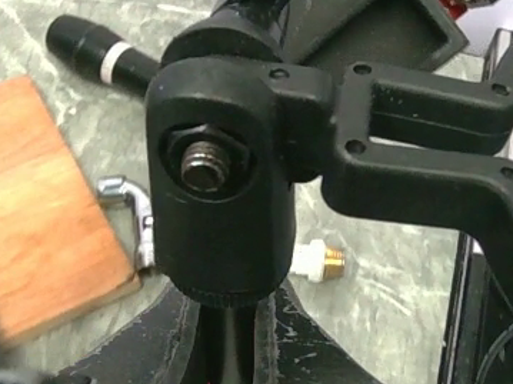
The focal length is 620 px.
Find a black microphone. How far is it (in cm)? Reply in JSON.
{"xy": [92, 50], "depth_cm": 49.2}
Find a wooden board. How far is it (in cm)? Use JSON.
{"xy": [42, 251], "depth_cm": 40.1}
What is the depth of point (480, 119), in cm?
11.6
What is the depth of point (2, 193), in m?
0.43
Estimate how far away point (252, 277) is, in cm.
9.3
